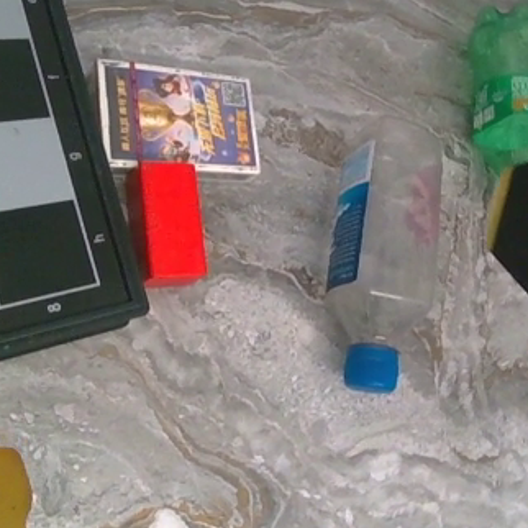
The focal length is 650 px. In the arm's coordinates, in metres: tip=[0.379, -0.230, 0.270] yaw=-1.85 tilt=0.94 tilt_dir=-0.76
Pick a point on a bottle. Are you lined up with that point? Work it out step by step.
Bottle: at (382, 273)
Spot straight below the gripper: (57, 476)
Gap right in the picture ~ 0.146 m
Gap up in the picture ~ 0.107 m
Picture right, in the arm's axes = (cos(yaw), sin(yaw)) = (cos(-1.85), sin(-1.85)) = (-0.276, -0.961)
Picture up, in the arm's axes = (-sin(yaw), cos(yaw)) = (0.961, -0.276)
Move = gap right * picture right + gap up * picture up = 0.146 * (-0.276, -0.961) + 0.107 * (0.961, -0.276) = (0.063, -0.170) m
Goal = tip + move = (0.379, -0.230) + (0.063, -0.170) = (0.442, -0.400) m
Distance to move = sqrt(0.063**2 + (-0.170)**2) = 0.181 m
Lined up (within 0.02 m)? 0.181 >= 0.02, so no
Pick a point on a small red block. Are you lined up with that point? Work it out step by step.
Small red block: at (163, 199)
Spot straight below the gripper: (57, 476)
Gap right in the picture ~ 0.027 m
Gap up in the picture ~ 0.131 m
Picture right, in the arm's axes = (cos(yaw), sin(yaw)) = (cos(-1.85), sin(-1.85)) = (-0.276, -0.961)
Picture up, in the arm's axes = (-sin(yaw), cos(yaw)) = (0.961, -0.276)
Move = gap right * picture right + gap up * picture up = 0.027 * (-0.276, -0.961) + 0.131 * (0.961, -0.276) = (0.118, -0.062) m
Goal = tip + move = (0.379, -0.230) + (0.118, -0.062) = (0.497, -0.292) m
Distance to move = sqrt(0.118**2 + (-0.062)**2) = 0.133 m
Lined up (within 0.02 m)? 0.133 >= 0.02, so no
